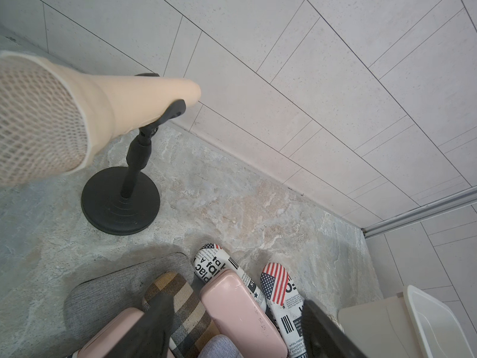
Is the plaid case @ [194, 328] beyond where the jaws end up after a 0.05 m advance along their pointing direction?
(1) No
(2) Yes
Answer: 2
gripper to the plaid case @ [194, 328]: go left or go right?
(1) left
(2) right
Answer: 1
Still short of the black stand @ [121, 195] after the jaws advance 0.09 m straight ahead?
(1) No
(2) Yes
Answer: 2
Estimate how much forward motion is left before the fingertips draw level with the pink case @ [236, 313].
(1) 0.128 m
(2) 0.261 m
Answer: 1
The black stand @ [121, 195] right of the gripper?
(1) Yes
(2) No
Answer: 2
How far must I translate sideways so my jaws align with the pink case @ [236, 313] (meters)?
Answer: 0.004 m to the left
